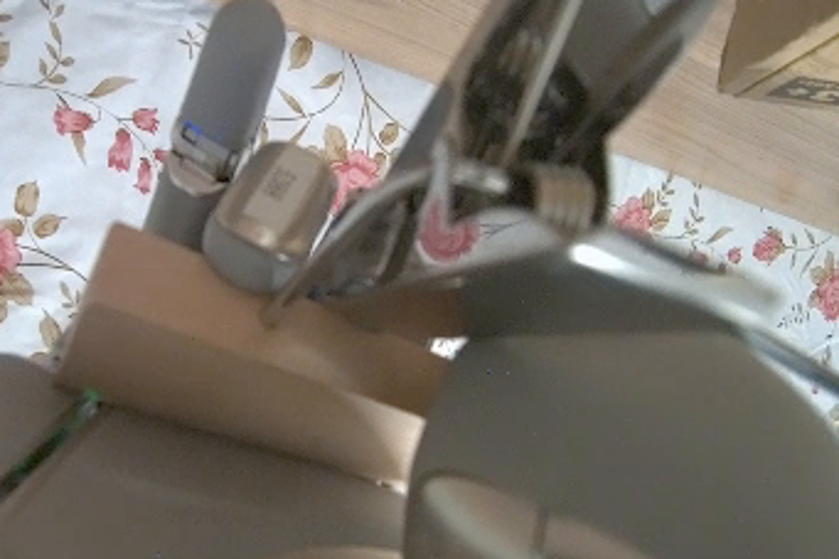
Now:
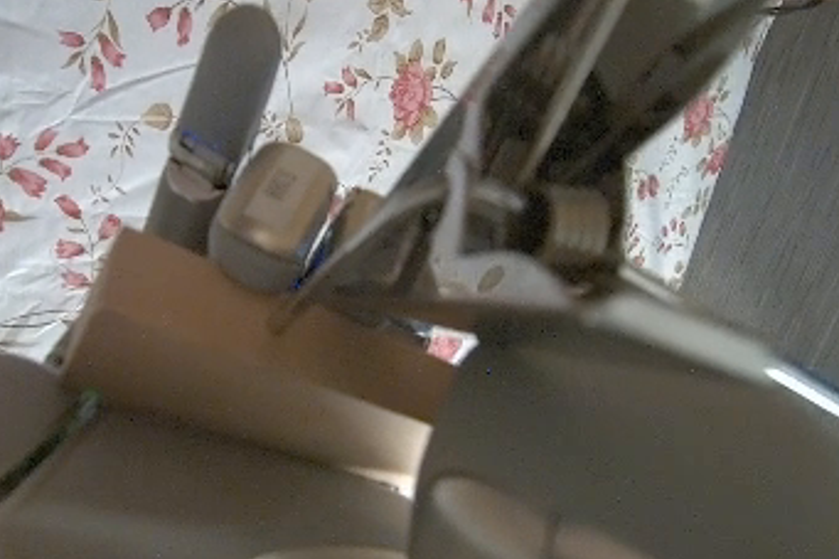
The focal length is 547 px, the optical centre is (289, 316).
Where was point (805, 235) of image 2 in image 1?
out of view
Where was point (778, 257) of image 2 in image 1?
out of view
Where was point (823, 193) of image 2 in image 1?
out of view
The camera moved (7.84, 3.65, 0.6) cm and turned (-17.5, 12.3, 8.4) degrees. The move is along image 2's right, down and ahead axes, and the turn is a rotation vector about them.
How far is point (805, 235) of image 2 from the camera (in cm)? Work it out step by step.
In image 1: out of view, so can't triangulate
Estimated depth ≈ 174.8 cm
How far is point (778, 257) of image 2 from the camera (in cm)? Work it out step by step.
In image 1: out of view, so can't triangulate
Estimated depth ≈ 179.6 cm
